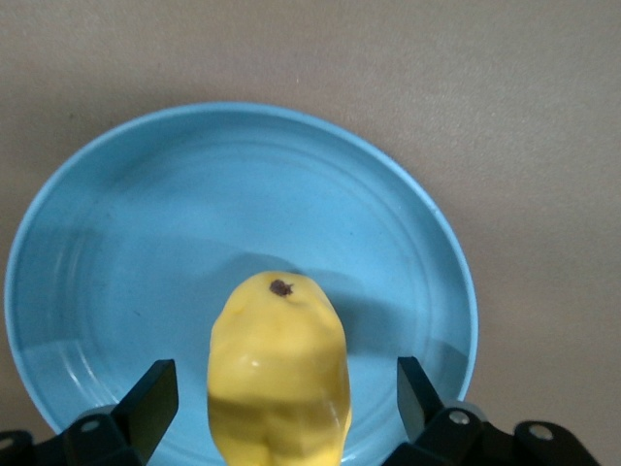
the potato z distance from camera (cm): 12
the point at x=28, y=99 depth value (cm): 15
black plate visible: no
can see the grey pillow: no
